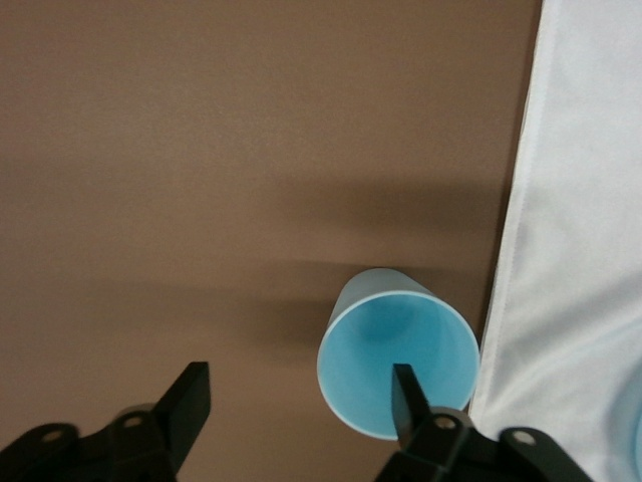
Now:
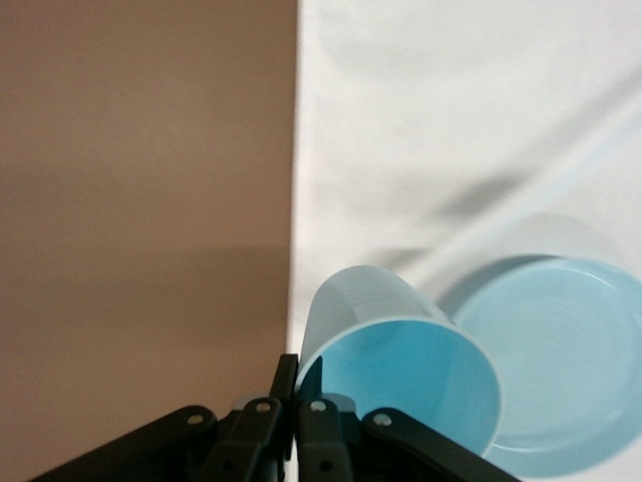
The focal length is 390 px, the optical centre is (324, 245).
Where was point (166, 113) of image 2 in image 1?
[367, 132]
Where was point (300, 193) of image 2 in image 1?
[503, 226]
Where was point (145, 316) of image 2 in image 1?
[314, 352]
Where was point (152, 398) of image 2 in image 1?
[308, 440]
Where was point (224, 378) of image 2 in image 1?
hidden
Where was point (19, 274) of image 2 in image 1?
[182, 299]
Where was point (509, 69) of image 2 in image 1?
out of view
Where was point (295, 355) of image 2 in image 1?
on the gripper
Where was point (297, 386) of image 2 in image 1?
on the gripper
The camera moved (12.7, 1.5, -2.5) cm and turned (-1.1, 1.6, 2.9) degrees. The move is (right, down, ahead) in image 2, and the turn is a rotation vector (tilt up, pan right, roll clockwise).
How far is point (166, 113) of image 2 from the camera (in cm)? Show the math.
Same point in image 1: (367, 132)
Lens distortion: small
Without the rotation = (367, 132) rotated by (1.1, -1.6, -2.9) degrees = (350, 122)
Parallax in x = 350 - 166 = 184 px
Pixels from centre = 350 - 324 = 26 px
Depth = (focal length * move right - pixels from centre * move ahead) / parallax = (390 * 12.7 - 26 * (-2.5)) / 184 = (4953 - (-65)) / 184 = 5018 / 184 = 27.3 cm
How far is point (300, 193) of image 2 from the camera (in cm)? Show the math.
Same point in image 1: (503, 226)
Lens distortion: small
Without the rotation = (503, 226) rotated by (1.1, -1.6, -2.9) degrees = (489, 210)
Parallax in x = 489 - 300 = 189 px
Pixels from centre = 489 - 324 = 165 px
Depth = (focal length * move right - pixels from centre * move ahead) / parallax = (390 * 12.7 - 165 * (-2.5)) / 189 = (4953 - (-412.5)) / 189 = 5365.5 / 189 = 28.4 cm
